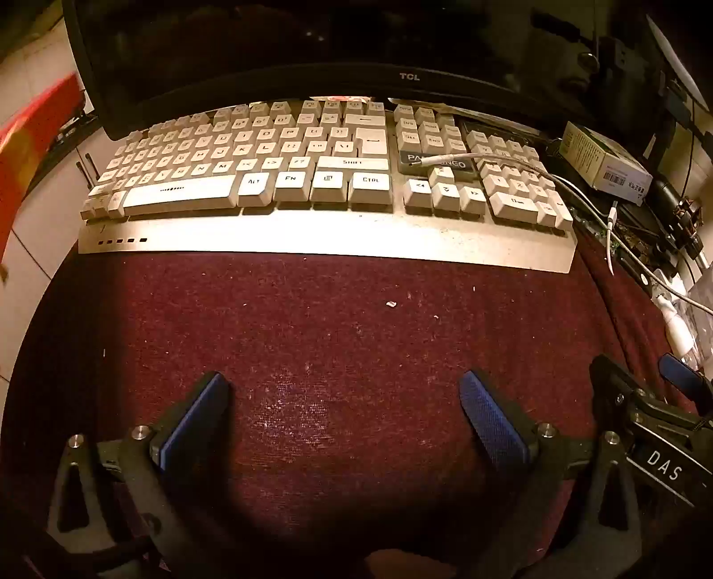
Give me the depth of the dark red cloth near 334,334. 13 centimetres
What is the distance between the camera and the white keyboard near 312,178? 16 centimetres
Find the depth of the point at 493,345. 12 centimetres
